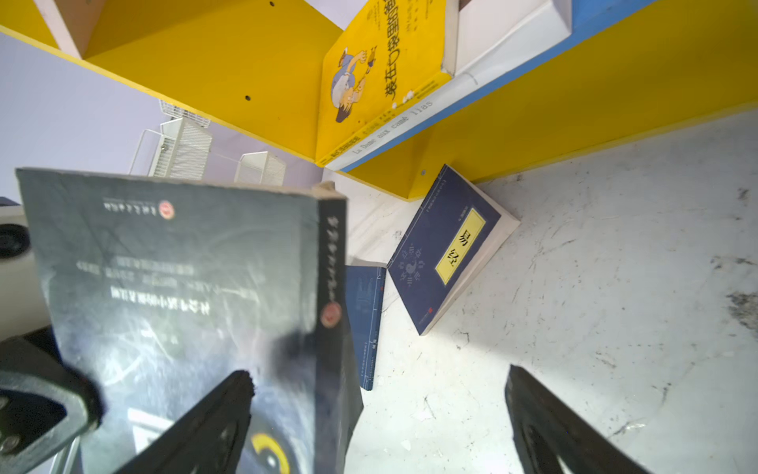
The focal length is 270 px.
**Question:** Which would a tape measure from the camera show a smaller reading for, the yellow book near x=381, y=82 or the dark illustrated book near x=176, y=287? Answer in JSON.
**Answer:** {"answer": "the dark illustrated book"}

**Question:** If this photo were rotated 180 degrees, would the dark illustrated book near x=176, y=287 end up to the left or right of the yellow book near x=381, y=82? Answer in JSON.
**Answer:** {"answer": "right"}

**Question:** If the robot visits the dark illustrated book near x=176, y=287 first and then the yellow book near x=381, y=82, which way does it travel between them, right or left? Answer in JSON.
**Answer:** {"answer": "right"}

